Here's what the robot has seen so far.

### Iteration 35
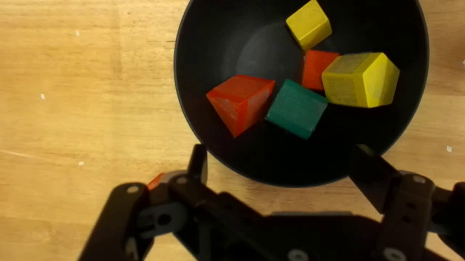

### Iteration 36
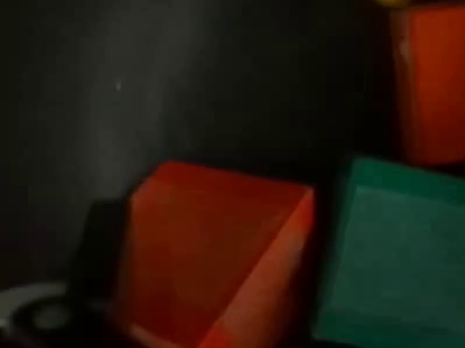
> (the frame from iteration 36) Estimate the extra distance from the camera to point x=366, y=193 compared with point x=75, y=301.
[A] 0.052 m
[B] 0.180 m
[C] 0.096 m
A
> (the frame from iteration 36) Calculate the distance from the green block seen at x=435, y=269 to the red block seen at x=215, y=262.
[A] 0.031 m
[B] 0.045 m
B
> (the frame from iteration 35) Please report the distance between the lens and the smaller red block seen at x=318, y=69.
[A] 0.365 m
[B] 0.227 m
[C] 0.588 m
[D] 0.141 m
B
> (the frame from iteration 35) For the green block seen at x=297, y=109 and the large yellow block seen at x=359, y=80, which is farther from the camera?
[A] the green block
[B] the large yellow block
A
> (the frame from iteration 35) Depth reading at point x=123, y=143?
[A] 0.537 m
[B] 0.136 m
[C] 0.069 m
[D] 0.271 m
D
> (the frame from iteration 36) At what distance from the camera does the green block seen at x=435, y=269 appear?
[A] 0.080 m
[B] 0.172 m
B
